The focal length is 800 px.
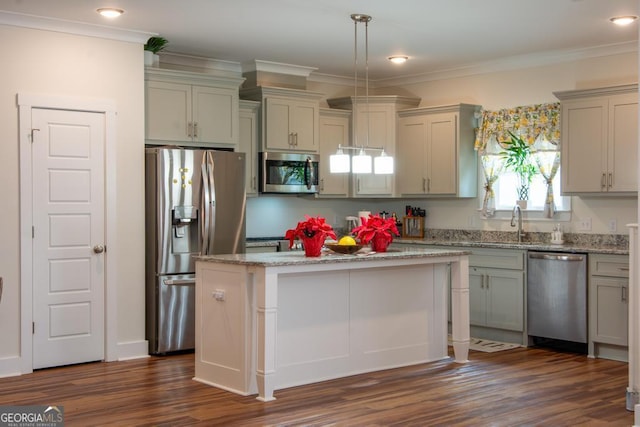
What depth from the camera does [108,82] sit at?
20.5 feet

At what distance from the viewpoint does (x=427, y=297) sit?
621cm

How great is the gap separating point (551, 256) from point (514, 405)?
6.79ft

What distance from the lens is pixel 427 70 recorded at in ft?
26.8

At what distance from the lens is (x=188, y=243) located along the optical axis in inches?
259

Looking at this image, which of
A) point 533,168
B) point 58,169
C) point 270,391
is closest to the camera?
point 270,391

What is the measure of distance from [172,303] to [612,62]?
4.26 metres

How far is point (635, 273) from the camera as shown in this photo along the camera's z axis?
4.67 metres

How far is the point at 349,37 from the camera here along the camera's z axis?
657 centimetres

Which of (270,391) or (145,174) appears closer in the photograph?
(270,391)

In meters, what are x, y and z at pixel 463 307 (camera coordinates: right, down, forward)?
(1.11, 0.73, 6.22)

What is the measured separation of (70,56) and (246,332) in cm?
258

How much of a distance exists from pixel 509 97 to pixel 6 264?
4.72 meters

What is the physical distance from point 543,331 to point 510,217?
52.5 inches

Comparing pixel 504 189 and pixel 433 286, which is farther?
pixel 504 189

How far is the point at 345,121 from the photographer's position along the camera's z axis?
27.3 feet

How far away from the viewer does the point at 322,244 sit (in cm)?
546

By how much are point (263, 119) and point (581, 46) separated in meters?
2.91

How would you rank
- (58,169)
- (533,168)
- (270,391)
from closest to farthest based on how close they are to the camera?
1. (270,391)
2. (58,169)
3. (533,168)

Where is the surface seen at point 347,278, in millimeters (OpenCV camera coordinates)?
(194, 459, 5668)

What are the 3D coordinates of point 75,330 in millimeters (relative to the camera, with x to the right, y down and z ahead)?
(-1863, 891, 6117)

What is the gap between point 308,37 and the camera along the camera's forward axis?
21.6 ft

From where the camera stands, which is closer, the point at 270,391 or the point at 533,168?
the point at 270,391
